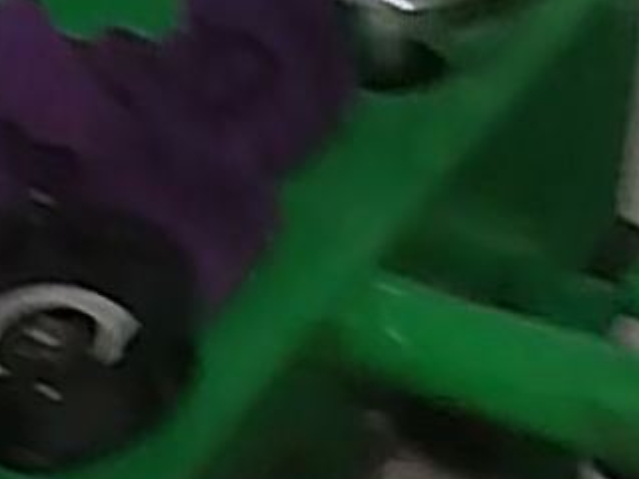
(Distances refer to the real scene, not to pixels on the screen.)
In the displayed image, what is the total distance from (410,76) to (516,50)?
0.061 meters

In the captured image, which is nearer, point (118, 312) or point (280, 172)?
point (118, 312)

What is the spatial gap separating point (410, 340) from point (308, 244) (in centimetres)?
5.9

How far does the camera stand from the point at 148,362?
49.6 cm

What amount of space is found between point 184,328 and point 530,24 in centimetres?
21.1

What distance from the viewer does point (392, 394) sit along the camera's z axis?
0.576 m

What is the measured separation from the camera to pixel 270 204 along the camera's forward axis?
0.603m

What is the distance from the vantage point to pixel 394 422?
57.1cm

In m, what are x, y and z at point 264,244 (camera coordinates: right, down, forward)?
(-0.021, 0.002, 0.598)

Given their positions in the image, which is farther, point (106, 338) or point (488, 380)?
point (488, 380)

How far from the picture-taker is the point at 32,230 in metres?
0.526

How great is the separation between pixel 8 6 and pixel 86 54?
4.1cm

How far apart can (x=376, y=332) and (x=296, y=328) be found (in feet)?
0.097

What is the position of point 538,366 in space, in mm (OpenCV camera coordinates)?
(77, 45, 564)

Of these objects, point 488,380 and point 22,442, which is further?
point 488,380

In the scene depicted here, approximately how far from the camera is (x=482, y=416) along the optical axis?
1.856 feet

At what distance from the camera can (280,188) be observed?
606 mm

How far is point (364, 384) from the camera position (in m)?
0.579

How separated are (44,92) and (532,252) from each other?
1.071 feet

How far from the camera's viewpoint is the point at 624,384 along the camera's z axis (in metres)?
0.553

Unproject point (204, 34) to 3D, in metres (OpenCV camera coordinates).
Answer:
(-0.044, -0.079, 0.617)
